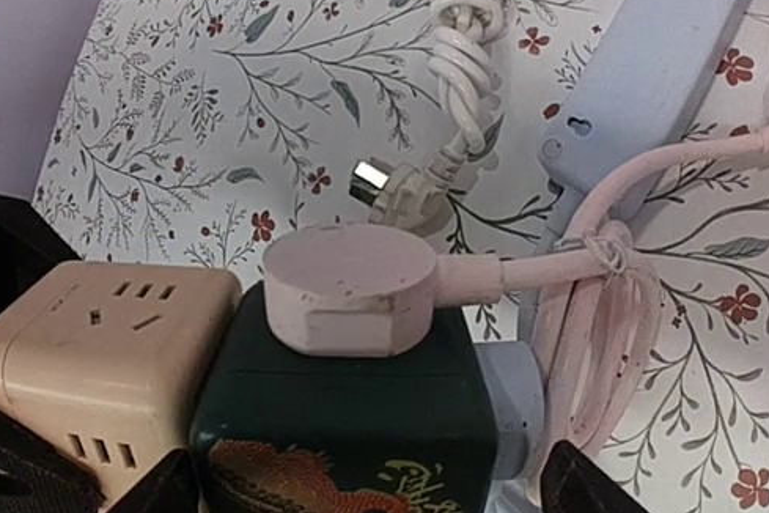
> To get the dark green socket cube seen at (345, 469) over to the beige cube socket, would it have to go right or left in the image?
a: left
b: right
a
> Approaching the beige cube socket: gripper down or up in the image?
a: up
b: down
a
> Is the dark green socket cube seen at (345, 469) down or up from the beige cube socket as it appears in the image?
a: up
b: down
b
